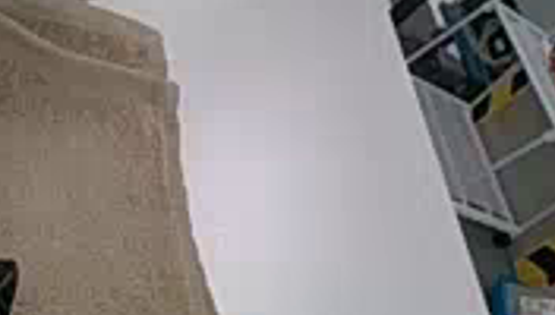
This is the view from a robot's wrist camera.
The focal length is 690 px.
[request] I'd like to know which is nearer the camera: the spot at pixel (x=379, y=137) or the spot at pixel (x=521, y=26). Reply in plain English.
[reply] That would be the spot at pixel (x=379, y=137).
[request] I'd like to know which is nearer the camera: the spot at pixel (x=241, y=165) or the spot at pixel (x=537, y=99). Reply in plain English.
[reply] That would be the spot at pixel (x=241, y=165).
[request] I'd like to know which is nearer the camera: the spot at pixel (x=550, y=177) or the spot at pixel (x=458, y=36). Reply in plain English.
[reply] That would be the spot at pixel (x=550, y=177).
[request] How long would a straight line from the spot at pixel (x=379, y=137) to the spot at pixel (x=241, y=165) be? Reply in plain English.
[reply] 15 centimetres
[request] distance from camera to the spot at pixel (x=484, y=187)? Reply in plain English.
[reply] Roughly 225 centimetres from the viewpoint.
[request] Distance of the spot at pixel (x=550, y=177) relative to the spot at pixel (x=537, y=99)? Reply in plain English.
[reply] Looks like 31 centimetres.
